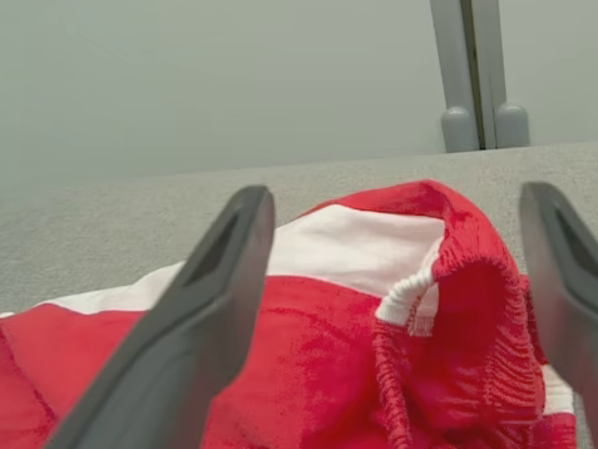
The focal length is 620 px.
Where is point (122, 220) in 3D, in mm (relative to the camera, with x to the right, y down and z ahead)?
(-123, -4, 456)

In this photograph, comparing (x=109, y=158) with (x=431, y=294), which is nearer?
(x=431, y=294)

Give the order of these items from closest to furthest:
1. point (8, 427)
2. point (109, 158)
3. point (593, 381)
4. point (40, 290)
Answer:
point (593, 381), point (8, 427), point (40, 290), point (109, 158)

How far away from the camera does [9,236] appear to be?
47.9 centimetres

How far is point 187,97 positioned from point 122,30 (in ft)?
0.40

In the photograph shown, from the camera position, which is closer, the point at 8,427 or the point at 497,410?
the point at 497,410

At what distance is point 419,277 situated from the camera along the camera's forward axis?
0.18 metres

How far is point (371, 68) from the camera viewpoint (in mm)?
779

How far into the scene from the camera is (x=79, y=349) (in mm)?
274

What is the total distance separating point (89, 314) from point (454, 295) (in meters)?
0.17

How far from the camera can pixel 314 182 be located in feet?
1.45

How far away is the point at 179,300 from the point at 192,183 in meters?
0.41

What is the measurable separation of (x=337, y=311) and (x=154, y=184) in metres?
0.33

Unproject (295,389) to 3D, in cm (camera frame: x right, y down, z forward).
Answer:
(0.0, 5.1, 20.0)

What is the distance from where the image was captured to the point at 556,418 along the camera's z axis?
22.1 cm

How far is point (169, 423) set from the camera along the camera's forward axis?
2.93 inches

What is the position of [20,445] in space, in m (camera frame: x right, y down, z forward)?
(-0.109, 0.087, 0.268)

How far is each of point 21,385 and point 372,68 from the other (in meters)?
0.60

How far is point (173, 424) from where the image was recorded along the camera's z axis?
7.5cm

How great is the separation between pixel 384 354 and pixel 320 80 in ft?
2.17

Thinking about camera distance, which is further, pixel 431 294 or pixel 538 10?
pixel 538 10

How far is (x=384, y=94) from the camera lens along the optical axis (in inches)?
31.31

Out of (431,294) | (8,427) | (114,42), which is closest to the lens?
(431,294)
